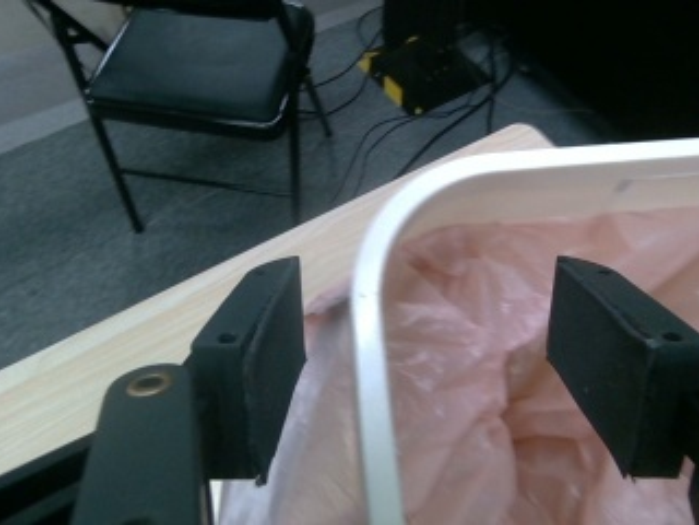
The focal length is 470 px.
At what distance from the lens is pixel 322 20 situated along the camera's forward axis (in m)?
1.708

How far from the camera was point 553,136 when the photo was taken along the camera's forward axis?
58.10 inches

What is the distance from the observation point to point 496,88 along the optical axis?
157.4 centimetres

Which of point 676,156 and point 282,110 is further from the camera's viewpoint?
point 282,110

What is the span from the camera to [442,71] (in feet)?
4.917

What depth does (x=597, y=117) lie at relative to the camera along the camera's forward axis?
1.428 m

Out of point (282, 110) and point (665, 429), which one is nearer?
point (665, 429)

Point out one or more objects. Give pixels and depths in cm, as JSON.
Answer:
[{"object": "black folding chair", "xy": [191, 75], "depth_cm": 94.9}]

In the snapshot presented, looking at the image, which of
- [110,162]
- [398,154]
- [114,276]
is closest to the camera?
[110,162]

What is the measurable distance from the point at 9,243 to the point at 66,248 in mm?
143

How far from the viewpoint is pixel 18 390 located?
41.5 cm

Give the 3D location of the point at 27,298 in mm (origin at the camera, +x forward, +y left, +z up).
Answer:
(1169, 763, -85)

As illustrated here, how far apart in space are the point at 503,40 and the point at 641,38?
514mm

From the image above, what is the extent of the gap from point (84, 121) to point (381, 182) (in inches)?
35.69

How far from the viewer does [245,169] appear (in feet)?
4.530

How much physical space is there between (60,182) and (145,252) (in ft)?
1.166

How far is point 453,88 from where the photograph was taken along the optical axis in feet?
4.927

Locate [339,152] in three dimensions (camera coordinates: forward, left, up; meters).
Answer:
(1.421, 0.027, 0.331)
